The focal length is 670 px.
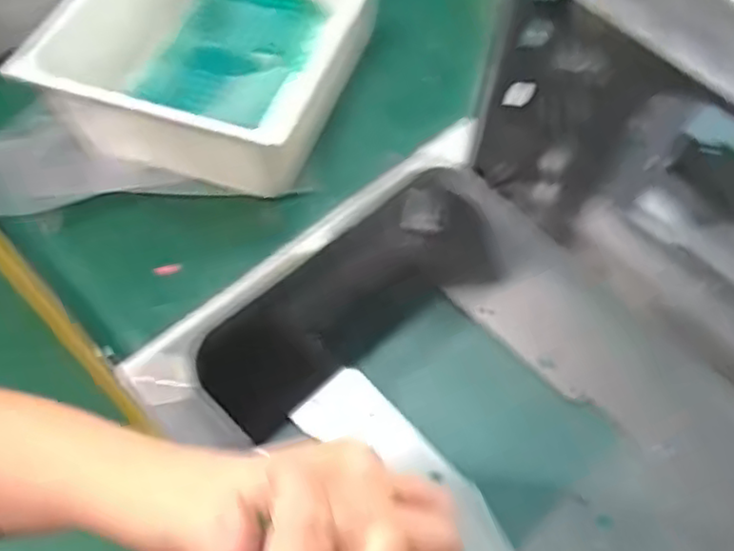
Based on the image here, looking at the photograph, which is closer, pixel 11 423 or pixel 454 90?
pixel 11 423

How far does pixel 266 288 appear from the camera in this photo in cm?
52.7

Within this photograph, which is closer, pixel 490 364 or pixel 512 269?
pixel 490 364

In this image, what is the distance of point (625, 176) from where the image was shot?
2.193ft

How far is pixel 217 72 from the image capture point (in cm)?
82.2

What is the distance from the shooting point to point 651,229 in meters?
0.675

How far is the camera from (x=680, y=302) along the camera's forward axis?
64.8 cm

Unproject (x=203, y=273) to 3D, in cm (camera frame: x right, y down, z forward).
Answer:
(-16.3, 0.0, 67.5)

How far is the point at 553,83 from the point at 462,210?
155 mm

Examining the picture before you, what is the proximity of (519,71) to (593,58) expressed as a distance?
0.072 meters

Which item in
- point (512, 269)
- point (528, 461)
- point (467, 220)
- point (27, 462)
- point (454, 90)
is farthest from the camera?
point (454, 90)

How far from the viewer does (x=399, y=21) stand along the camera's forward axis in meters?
0.869

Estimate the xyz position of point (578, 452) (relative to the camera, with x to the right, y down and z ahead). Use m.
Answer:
(0.193, 0.161, 0.588)

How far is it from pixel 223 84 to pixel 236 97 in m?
0.021

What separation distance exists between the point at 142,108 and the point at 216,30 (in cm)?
25.8

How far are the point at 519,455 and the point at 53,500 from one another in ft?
1.407

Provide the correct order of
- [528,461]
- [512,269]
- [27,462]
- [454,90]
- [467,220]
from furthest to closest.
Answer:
[454,90], [467,220], [512,269], [528,461], [27,462]

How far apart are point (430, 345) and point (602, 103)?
29.5cm

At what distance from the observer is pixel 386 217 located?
2.226 ft

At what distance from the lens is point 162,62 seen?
0.806 m

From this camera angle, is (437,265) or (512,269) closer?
(512,269)

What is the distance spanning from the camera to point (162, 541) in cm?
24.0

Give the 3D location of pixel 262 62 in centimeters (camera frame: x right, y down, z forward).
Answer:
(-12.4, -25.4, 82.6)
